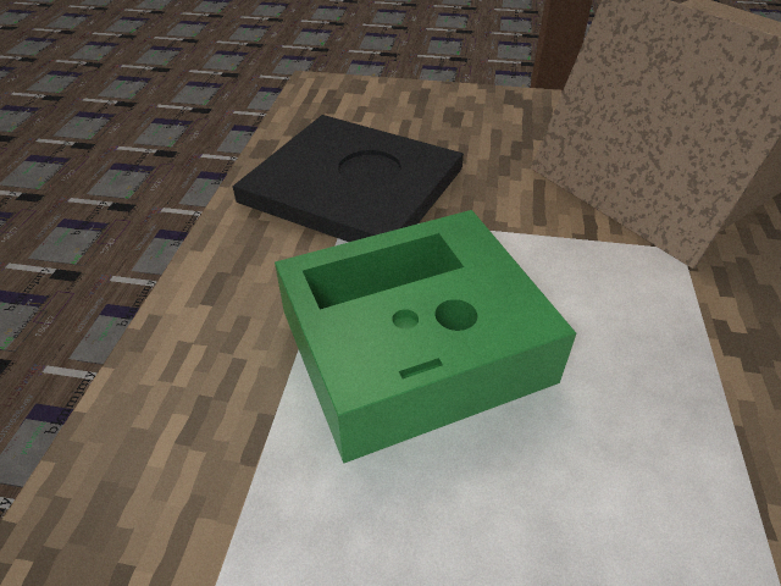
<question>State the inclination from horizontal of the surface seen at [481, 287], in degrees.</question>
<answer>approx. 0 degrees</answer>
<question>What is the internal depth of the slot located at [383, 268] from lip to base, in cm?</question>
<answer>approx. 3 cm</answer>
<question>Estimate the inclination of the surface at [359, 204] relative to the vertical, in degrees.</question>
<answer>approx. 90 degrees</answer>
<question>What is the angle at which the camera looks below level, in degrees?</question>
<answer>approx. 45 degrees</answer>
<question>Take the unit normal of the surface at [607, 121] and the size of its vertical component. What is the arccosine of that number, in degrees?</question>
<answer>approx. 71 degrees</answer>
